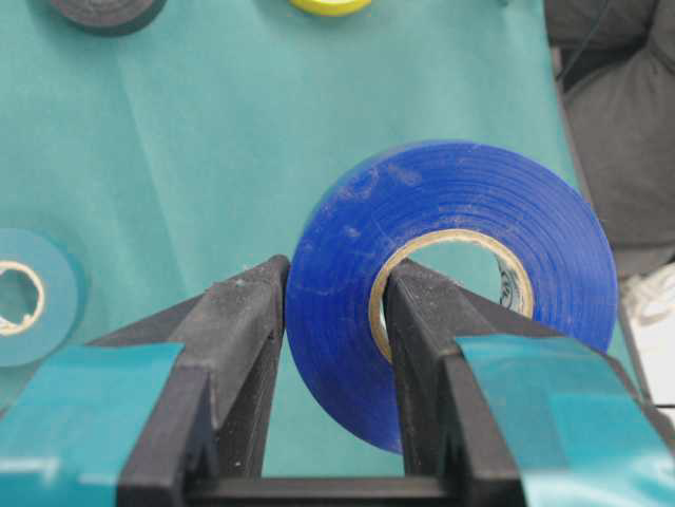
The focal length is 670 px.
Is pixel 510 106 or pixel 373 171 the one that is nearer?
pixel 373 171

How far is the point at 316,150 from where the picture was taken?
0.384 meters

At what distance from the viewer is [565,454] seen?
6.8 centimetres

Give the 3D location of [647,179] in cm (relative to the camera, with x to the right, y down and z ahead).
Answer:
(32.9, -7.2, 70.6)

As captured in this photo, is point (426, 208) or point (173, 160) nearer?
point (426, 208)

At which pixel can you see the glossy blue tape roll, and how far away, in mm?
(464,275), 386 mm

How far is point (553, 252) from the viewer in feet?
0.458

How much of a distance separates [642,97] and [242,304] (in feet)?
2.277

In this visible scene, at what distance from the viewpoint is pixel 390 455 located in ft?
1.254

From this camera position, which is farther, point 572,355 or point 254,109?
point 254,109

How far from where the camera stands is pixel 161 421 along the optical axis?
7.4 centimetres

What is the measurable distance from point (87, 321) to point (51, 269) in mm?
36

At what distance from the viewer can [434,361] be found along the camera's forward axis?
9.1cm

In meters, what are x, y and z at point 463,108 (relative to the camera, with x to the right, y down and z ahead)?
(0.077, -0.080, 0.390)

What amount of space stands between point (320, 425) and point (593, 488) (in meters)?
0.326

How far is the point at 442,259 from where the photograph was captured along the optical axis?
38.5 cm

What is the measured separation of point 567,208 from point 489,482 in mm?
84

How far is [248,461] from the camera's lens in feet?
0.385
